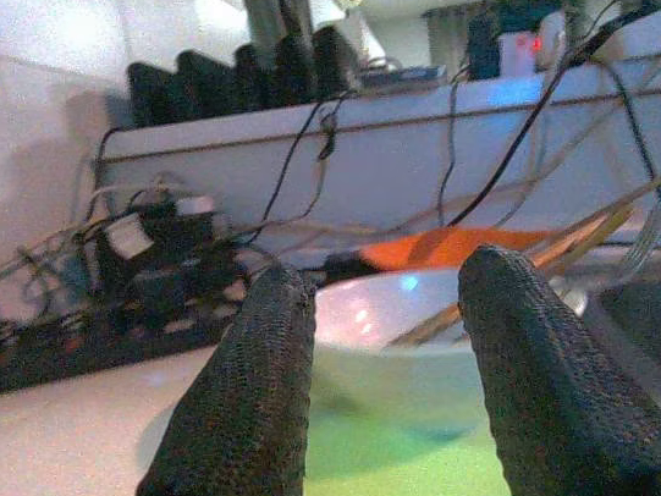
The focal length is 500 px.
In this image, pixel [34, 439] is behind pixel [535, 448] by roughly 25.6cm.
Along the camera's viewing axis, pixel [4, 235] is 60.6cm out.
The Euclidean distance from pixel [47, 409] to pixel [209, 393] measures 36.4cm.
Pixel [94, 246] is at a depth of 62.4cm.
